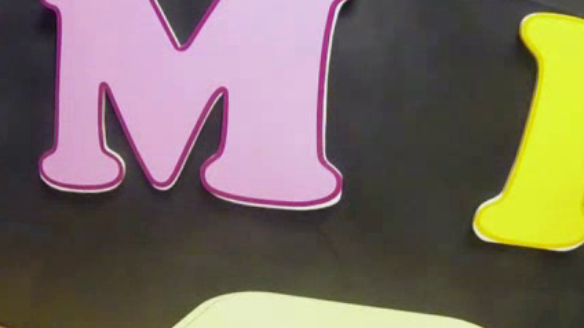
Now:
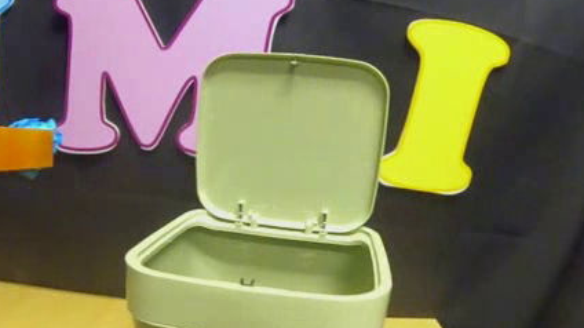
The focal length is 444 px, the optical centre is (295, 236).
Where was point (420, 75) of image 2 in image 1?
[538, 89]
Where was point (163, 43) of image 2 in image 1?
[180, 41]
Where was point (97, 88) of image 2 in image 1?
[93, 105]
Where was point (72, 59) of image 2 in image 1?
[62, 66]
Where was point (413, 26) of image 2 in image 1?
[527, 22]
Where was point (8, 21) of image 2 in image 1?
out of view
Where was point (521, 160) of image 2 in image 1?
out of view
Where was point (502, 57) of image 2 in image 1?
out of view
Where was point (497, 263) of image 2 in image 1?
out of view
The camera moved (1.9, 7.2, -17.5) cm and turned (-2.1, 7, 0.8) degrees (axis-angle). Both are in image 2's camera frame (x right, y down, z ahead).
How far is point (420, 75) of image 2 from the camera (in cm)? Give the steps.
Match in image 1: (538, 89)
Lens distortion: too large to triangulate
Depth by eye ≈ 57.8 cm
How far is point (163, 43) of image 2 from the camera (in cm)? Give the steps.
Match in image 1: (180, 41)
Lens distortion: too large to triangulate
Depth by eye ≈ 54.5 cm
